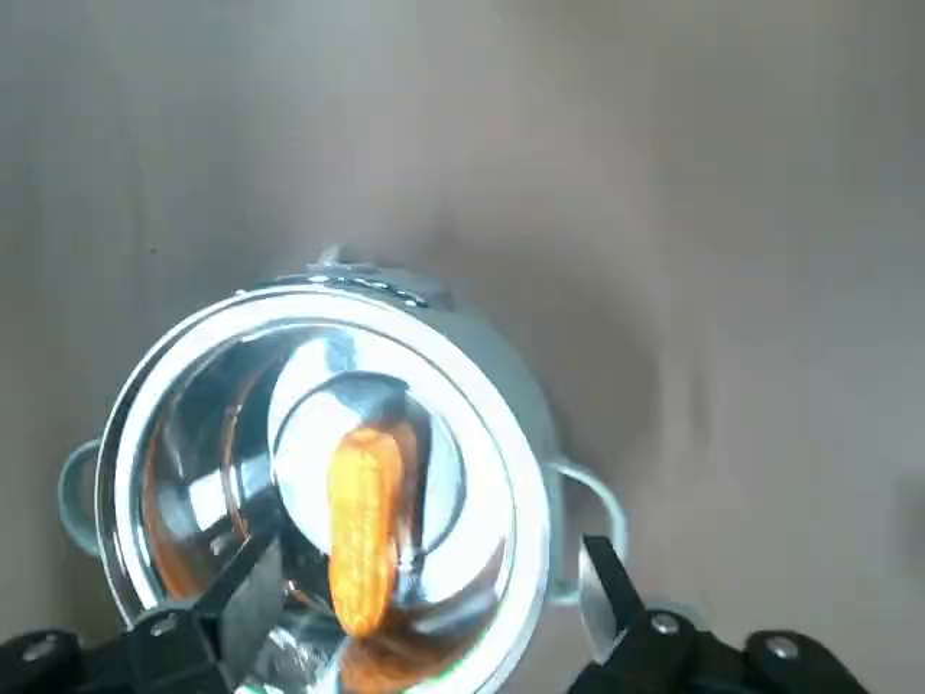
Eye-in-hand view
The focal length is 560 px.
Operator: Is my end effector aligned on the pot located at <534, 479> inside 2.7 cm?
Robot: No.
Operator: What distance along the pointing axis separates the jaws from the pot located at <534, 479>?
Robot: 9 cm.
